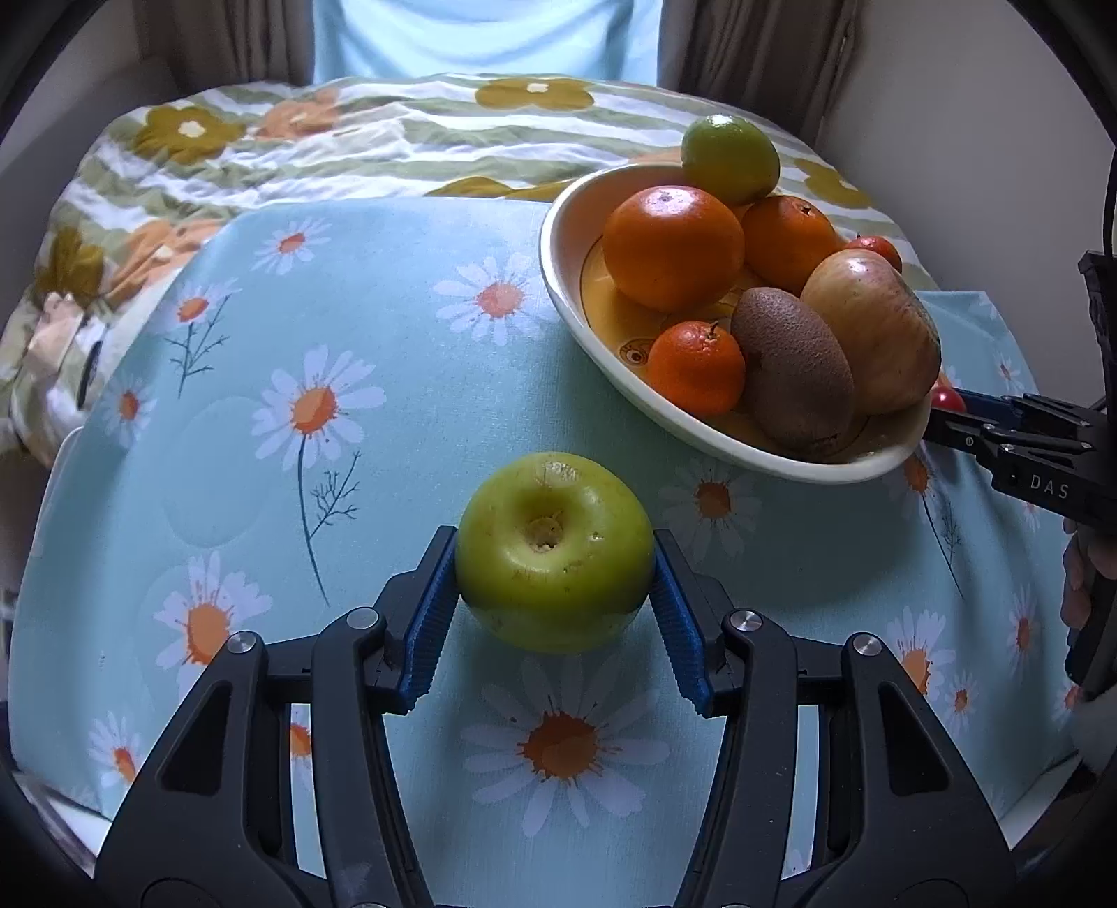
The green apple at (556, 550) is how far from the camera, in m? Around 0.100 m.
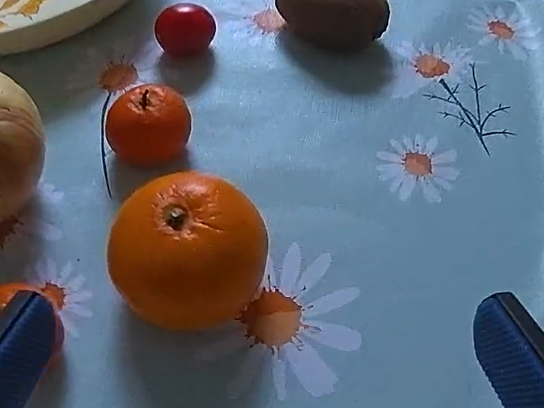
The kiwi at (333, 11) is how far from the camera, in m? Around 0.256 m.
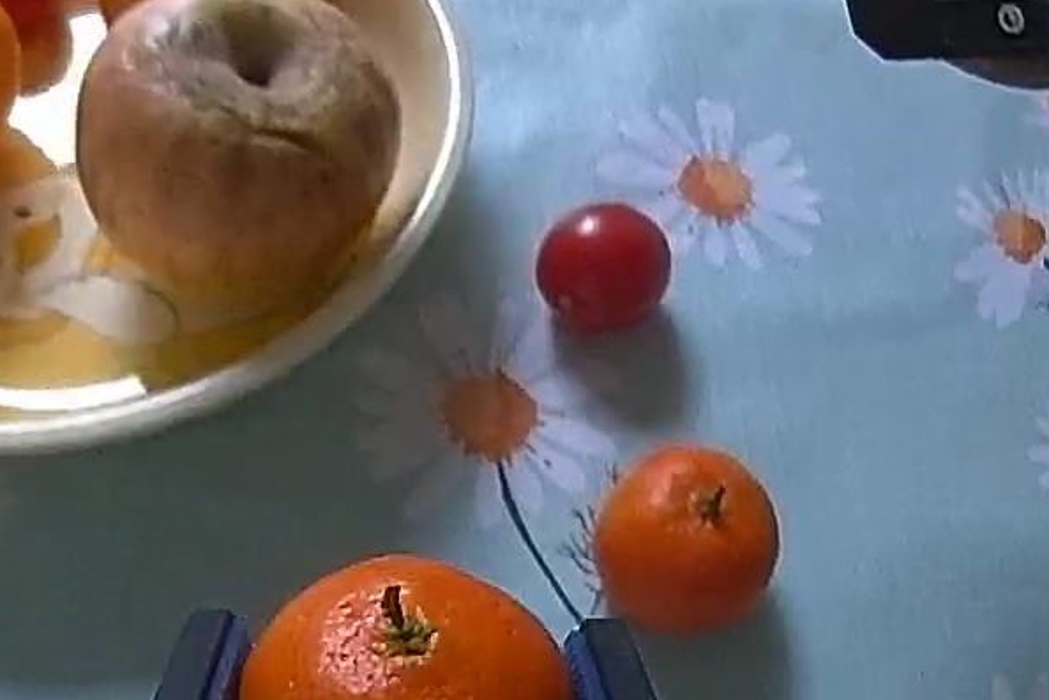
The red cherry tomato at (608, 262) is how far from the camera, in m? Around 0.247 m.
